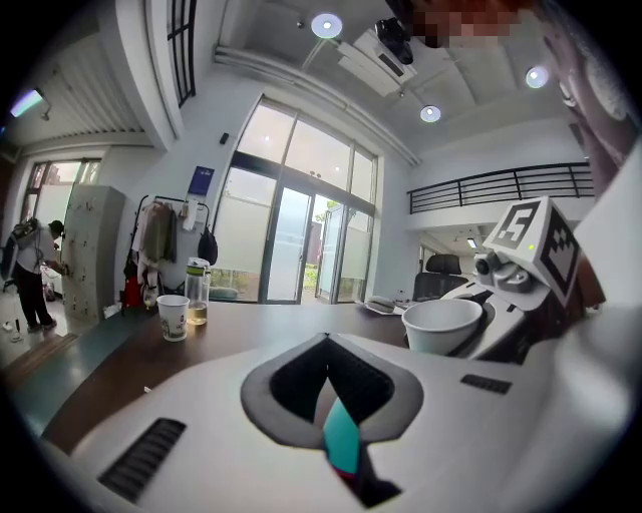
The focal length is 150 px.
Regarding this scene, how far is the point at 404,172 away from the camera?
13.720 feet

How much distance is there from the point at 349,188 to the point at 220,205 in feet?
9.10

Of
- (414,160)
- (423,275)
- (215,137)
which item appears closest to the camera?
(423,275)

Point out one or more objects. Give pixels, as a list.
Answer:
- held cup (440, 324)

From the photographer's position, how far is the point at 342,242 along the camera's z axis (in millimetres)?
3320

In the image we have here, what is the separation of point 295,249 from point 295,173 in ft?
4.99

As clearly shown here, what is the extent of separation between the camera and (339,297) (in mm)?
3437

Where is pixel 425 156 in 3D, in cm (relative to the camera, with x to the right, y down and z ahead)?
(328.0, -323.8, 378.1)

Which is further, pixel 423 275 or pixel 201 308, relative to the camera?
pixel 423 275

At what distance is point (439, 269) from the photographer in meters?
1.19

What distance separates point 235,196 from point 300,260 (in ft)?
5.46

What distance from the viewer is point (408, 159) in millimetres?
3916

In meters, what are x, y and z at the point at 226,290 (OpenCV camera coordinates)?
(-1.681, 0.569, 2.322)

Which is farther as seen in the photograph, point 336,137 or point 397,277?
point 397,277

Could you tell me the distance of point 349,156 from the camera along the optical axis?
11.401ft

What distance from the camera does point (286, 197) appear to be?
2749 millimetres

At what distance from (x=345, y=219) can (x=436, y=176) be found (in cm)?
316.6

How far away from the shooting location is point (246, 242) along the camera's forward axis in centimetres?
243.8
